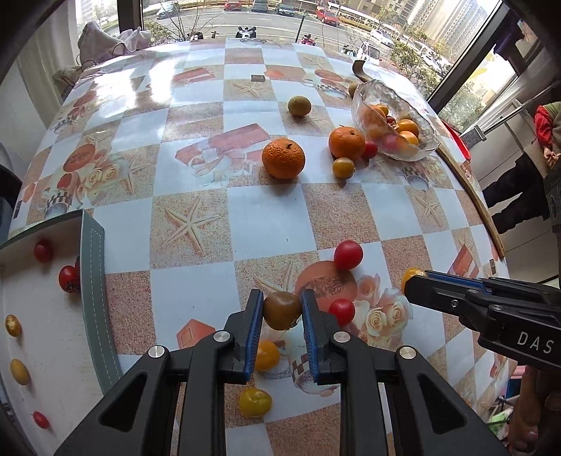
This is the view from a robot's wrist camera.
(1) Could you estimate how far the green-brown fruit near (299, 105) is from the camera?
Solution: The camera is 210 millimeters from the green-brown fruit near (299, 105).
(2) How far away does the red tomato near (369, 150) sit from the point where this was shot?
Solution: The depth is 209 millimeters.
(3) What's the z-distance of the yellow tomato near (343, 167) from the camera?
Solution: Somewhere near 190 millimeters.
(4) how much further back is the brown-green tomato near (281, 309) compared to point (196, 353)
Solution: 42 millimeters.
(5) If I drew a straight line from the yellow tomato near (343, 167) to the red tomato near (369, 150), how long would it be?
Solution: ~53 millimeters
